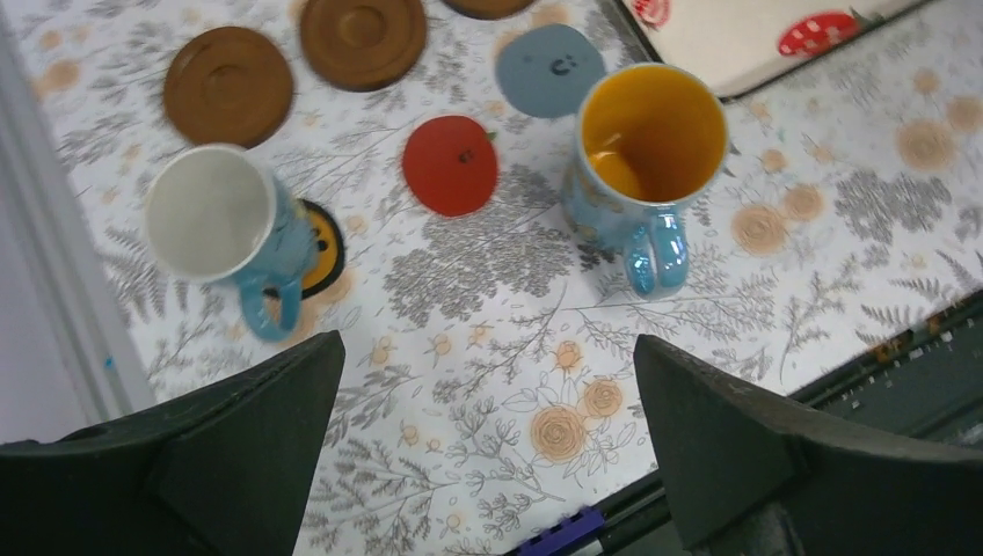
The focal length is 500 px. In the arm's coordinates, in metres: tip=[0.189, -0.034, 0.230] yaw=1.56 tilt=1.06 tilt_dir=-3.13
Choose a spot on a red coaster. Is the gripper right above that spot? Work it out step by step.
Red coaster: at (450, 165)
Going straight down, the gripper lands at: (504, 365)
Offset right in the image ≈ -0.042 m
Offset up in the image ≈ 0.158 m
Image right, in the arm's axes = (cos(yaw), sin(yaw)) = (cos(1.56), sin(1.56)) = (0.011, 1.000)
Image up, in the arm's axes = (-sin(yaw), cos(yaw)) = (-1.000, 0.011)
Move = offset right · image right + offset up · image up = -0.042 · (0.011, 1.000) + 0.158 · (-1.000, 0.011) = (-0.158, -0.040) m
Target = tip + move = (0.189, -0.034) + (-0.158, -0.040) = (0.031, -0.074) m
Length of the move = √((-0.158)² + (-0.040)²) = 0.163 m
Lined up (within 0.02 m)? 0.163 ≥ 0.02, so no
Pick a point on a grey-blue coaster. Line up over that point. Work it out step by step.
Grey-blue coaster: at (551, 70)
Going straight down, the gripper lands at: (504, 365)
Offset right in the image ≈ 0.039 m
Offset up in the image ≈ 0.237 m
Image right, in the arm's axes = (cos(yaw), sin(yaw)) = (cos(1.56), sin(1.56)) = (0.011, 1.000)
Image up, in the arm's axes = (-sin(yaw), cos(yaw)) = (-1.000, 0.011)
Move = offset right · image right + offset up · image up = 0.039 · (0.011, 1.000) + 0.237 · (-1.000, 0.011) = (-0.237, 0.042) m
Target = tip + move = (0.189, -0.034) + (-0.237, 0.042) = (-0.048, 0.008) m
Length of the move = √((-0.237)² + 0.042²) = 0.241 m
Lined up before the move (within 0.02 m)? 0.241 ≥ 0.02, so no
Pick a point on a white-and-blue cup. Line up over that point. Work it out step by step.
White-and-blue cup: at (219, 220)
Going straight down, the gripper lands at: (504, 365)
Offset right in the image ≈ -0.184 m
Offset up in the image ≈ 0.092 m
Image right, in the arm's axes = (cos(yaw), sin(yaw)) = (cos(1.56), sin(1.56)) = (0.011, 1.000)
Image up, in the arm's axes = (-sin(yaw), cos(yaw)) = (-1.000, 0.011)
Move = offset right · image right + offset up · image up = -0.184 · (0.011, 1.000) + 0.092 · (-1.000, 0.011) = (-0.094, -0.183) m
Target = tip + move = (0.189, -0.034) + (-0.094, -0.183) = (0.095, -0.217) m
Length of the move = √((-0.094)² + (-0.183)²) = 0.206 m
Lined up before the move (within 0.02 m)? 0.206 ≥ 0.02, so no
